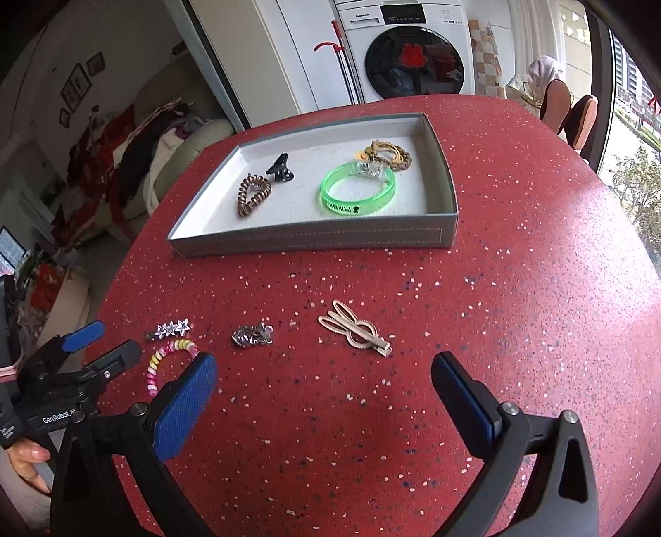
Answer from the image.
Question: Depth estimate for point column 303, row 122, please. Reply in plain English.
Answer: From the lens, point column 303, row 122 is about 42.9 cm away.

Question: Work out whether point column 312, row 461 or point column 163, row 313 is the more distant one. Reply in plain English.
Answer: Between point column 312, row 461 and point column 163, row 313, the greater distance from the camera belongs to point column 163, row 313.

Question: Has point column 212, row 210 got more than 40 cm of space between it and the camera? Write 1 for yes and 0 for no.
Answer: 0

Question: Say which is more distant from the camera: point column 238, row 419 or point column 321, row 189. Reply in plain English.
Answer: Of point column 238, row 419 and point column 321, row 189, the one sitting further away is point column 321, row 189.

